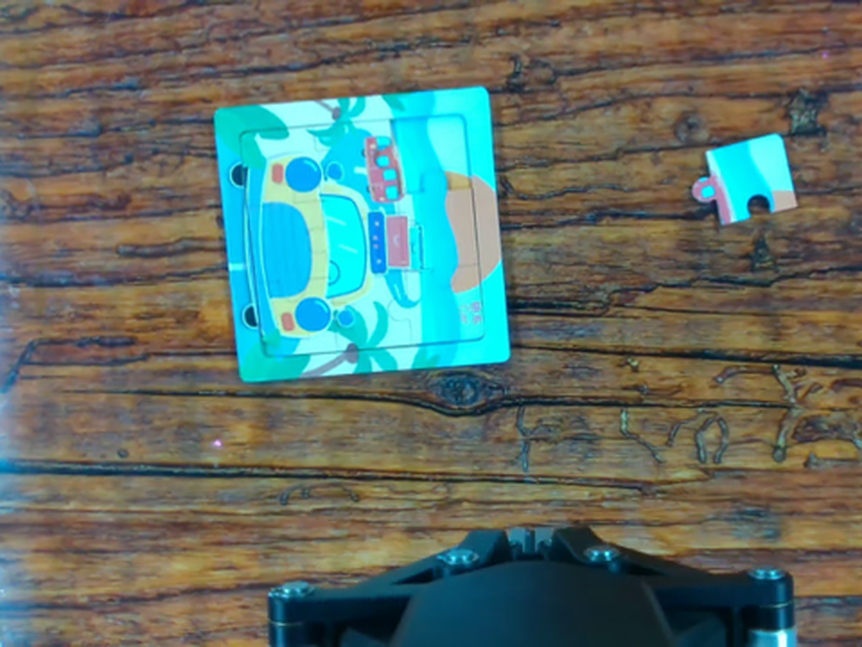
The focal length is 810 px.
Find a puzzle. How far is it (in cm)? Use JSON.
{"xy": [751, 177], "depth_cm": 43.5}
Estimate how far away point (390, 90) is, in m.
0.442
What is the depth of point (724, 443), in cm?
44.4
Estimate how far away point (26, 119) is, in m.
0.447
